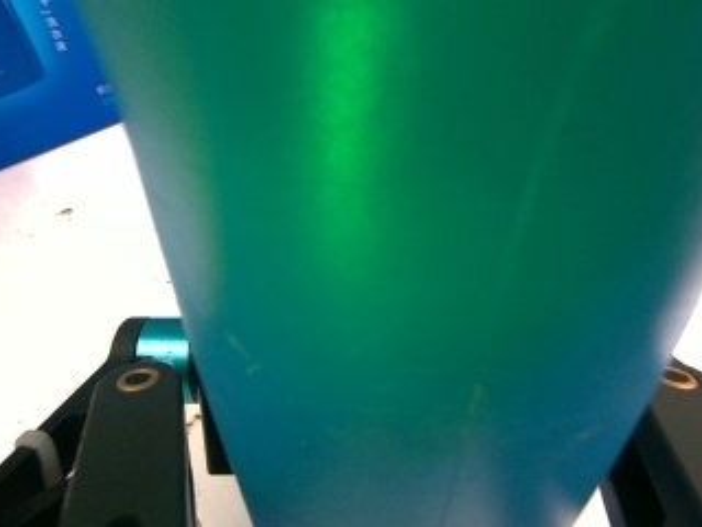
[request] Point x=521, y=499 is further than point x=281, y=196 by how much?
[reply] 26 mm
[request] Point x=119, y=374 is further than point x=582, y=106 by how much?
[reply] 40 mm
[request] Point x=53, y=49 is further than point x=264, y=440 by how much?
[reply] 233 mm
